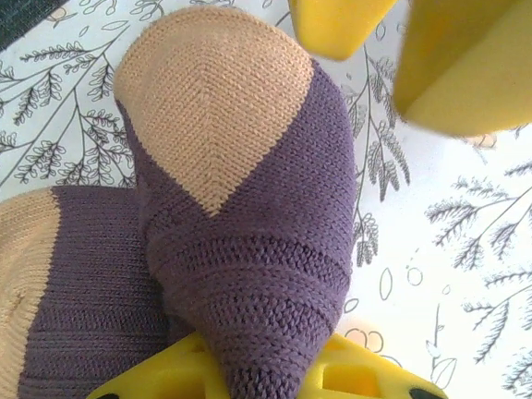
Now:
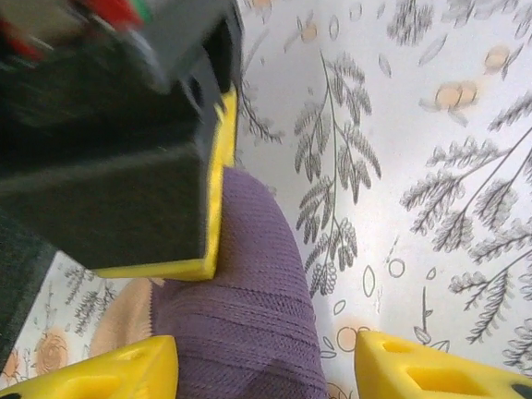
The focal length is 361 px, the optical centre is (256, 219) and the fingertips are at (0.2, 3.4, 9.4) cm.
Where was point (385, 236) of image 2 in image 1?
[407, 243]
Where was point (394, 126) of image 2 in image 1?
[426, 143]
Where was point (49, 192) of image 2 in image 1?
out of view
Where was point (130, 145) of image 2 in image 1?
out of view
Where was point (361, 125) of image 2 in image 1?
[396, 129]
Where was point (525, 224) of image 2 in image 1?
[524, 263]
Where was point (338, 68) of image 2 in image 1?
[380, 68]
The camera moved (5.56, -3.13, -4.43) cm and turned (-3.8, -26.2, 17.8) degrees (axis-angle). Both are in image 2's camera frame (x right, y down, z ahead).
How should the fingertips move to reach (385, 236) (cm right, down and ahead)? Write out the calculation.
Match in image 1: (407, 243)
Lens distortion: small
Corrected for the turn = (407, 243) rotated by (3.8, 26.2, -17.8) degrees = (663, 124)
Shift in x = 663 - 385 = 278 px
Pixels from centre = 663 - 256 = 407 px
Depth = (focal length * move right - pixels from centre * move ahead) / shift = (361 * 5.56 - 407 * (-4.43)) / 278 = (2007.16 - (-1803.01)) / 278 = 3810.17 / 278 = 13.7 cm
Right of the camera = (x - centre x) * depth / focal length = (385 - 256) * 13.7 / 361 = 4.9 cm
Down from the camera = (y - centre y) * depth / focal length = (236 - 219) * 13.7 / 361 = 0.6 cm
From the fingertips = (right, down, depth) - fingertips = (4.9, 0.6, 13.7) - (0.2, 3.4, 9.4) = (4.7, -2.8, 4.3) cm
Between the fingers? no
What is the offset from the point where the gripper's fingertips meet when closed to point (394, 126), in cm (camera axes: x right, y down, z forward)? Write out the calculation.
Match in image 1: (426, 143)
Lens distortion: small
Corrected for the turn = (426, 143) rotated by (3.8, 26.2, -17.8) degrees = (654, -25)
Shift in x = 654 - 394 = 260 px
Pixels from centre = 654 - 256 = 398 px
Depth = (focal length * move right - pixels from centre * move ahead) / shift = (361 * 5.56 - 398 * (-4.43)) / 260 = (2007.16 - (-1763.14)) / 260 = 3770.3 / 260 = 14.5 cm
Right of the camera = (x - centre x) * depth / focal length = (394 - 256) * 14.5 / 361 = 5.5 cm
Down from the camera = (y - centre y) * depth / focal length = (126 - 219) * 14.5 / 361 = -3.7 cm
From the fingertips = (right, down, depth) - fingertips = (5.5, -3.7, 14.5) - (0.2, 3.4, 9.4) = (5.3, -7.1, 5.1) cm
Between the fingers? no
